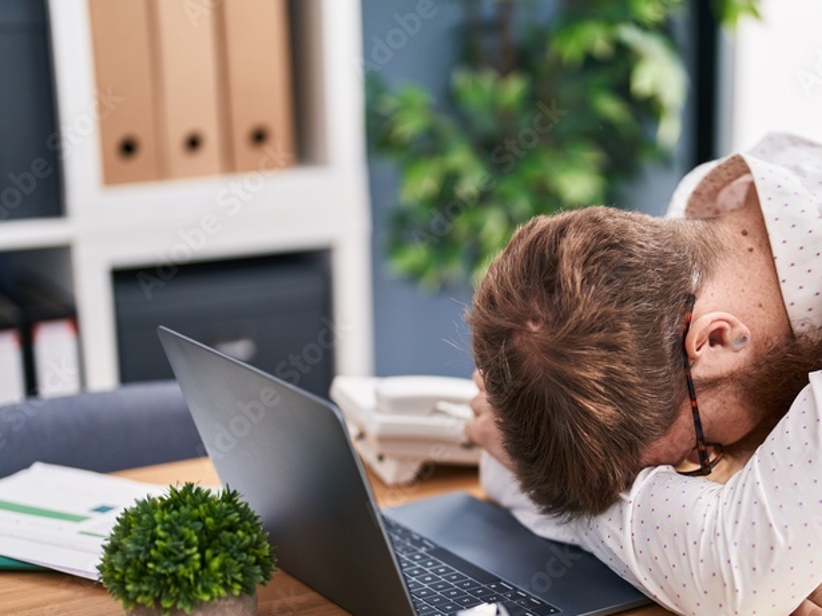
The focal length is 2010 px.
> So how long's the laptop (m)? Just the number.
0.40
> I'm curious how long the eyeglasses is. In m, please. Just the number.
0.14
